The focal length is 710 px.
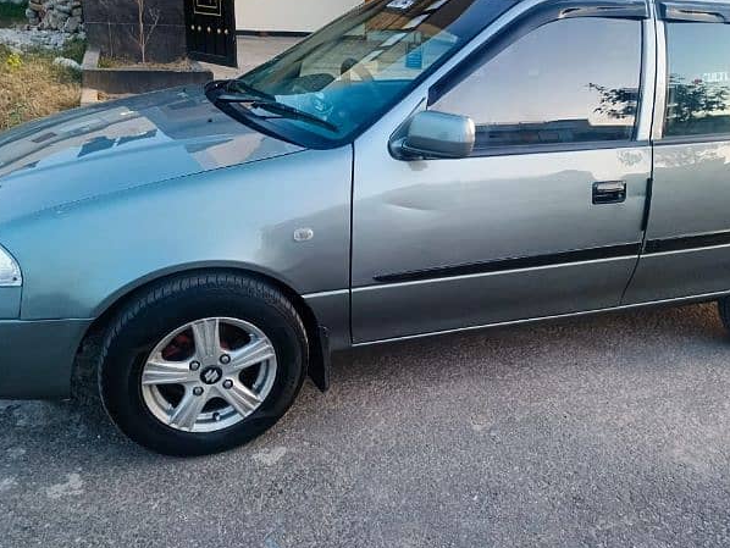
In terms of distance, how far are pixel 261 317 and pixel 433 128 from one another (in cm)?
94

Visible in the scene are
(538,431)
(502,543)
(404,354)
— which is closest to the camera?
(502,543)

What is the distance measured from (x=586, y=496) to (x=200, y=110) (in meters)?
2.33

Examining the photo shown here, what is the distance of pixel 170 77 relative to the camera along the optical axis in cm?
818

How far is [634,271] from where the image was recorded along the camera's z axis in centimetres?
329

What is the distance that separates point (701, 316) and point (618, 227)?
148cm

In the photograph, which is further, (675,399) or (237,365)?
(675,399)

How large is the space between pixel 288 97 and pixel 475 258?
1.15m

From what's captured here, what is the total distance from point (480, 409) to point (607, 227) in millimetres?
979

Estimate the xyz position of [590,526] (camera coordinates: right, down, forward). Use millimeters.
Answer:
(799, 895, 2539)

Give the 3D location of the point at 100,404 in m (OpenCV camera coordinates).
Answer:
(-1.12, 0.55, 3.08)

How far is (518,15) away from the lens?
9.55 ft

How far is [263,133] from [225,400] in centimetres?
108

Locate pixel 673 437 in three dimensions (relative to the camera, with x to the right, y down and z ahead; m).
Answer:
(1.33, 0.70, 3.06)

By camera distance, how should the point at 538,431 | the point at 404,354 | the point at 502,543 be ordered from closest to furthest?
the point at 502,543, the point at 538,431, the point at 404,354

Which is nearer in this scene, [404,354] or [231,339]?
[231,339]

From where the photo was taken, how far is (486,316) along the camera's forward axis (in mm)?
3125

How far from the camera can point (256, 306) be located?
2.62 m

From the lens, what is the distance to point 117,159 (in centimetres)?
273

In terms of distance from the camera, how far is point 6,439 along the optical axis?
2.83 metres

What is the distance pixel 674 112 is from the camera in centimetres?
319

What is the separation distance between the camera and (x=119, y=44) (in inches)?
358
